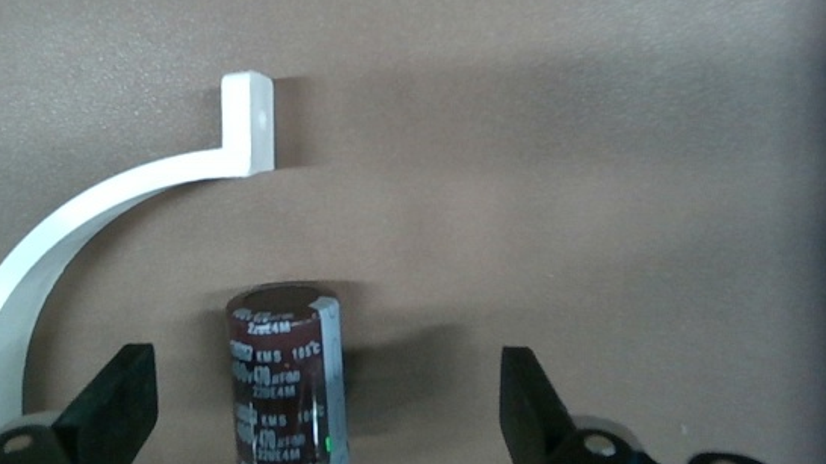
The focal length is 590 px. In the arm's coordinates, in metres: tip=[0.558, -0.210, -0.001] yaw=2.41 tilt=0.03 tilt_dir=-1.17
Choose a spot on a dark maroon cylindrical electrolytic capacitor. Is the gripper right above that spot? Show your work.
Dark maroon cylindrical electrolytic capacitor: pixel (288, 386)
Spot straight below the gripper: (328, 379)
Error right in the image ≈ -0.007 m
Error up in the image ≈ 0.010 m
Image right, in the arm's axes = (cos(yaw), sin(yaw)) = (cos(2.41), sin(2.41)) = (-0.744, 0.668)
Image up, in the arm's axes = (-sin(yaw), cos(yaw)) = (-0.668, -0.744)
Move = error right × image right + error up × image up = -0.007 × (-0.744, 0.668) + 0.010 × (-0.668, -0.744) = (-0.001, -0.012) m
Goal = tip + move = (0.558, -0.210) + (-0.001, -0.012) = (0.557, -0.222) m
Distance to move = √((-0.001)² + (-0.012)²) = 0.012 m
Lined up (within 0.02 m)? 0.012 < 0.02, so yes
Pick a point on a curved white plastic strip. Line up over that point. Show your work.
Curved white plastic strip: pixel (73, 232)
Spot straight below the gripper: (328, 379)
Error right in the image ≈ -0.059 m
Error up in the image ≈ 0.046 m
Image right, in the arm's axes = (cos(yaw), sin(yaw)) = (cos(2.41), sin(2.41)) = (-0.744, 0.668)
Image up, in the arm's axes = (-sin(yaw), cos(yaw)) = (-0.668, -0.744)
Move = error right × image right + error up × image up = -0.059 × (-0.744, 0.668) + 0.046 × (-0.668, -0.744) = (0.013, -0.074) m
Goal = tip + move = (0.558, -0.210) + (0.013, -0.074) = (0.571, -0.284) m
Distance to move = √(0.013² + (-0.074)²) = 0.075 m
Lined up already (within 0.02 m)? 0.075 ≥ 0.02, so no
